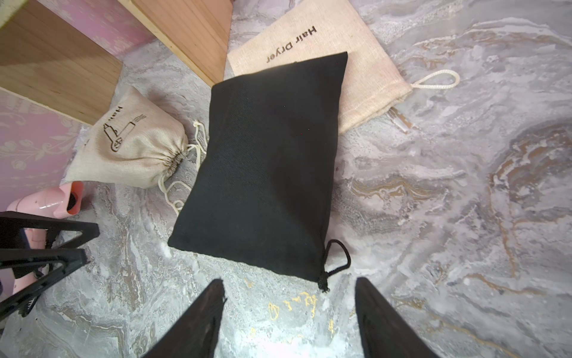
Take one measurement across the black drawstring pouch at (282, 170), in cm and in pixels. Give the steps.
Real size ≈ 24.4 cm
Opposite edges: (255, 265), (314, 58)
Size in the image = sqrt((314 - 255)^2 + (265 - 58)^2) = 215 px
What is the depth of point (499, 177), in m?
0.18
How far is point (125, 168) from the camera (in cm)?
30.3
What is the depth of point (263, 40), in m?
0.36
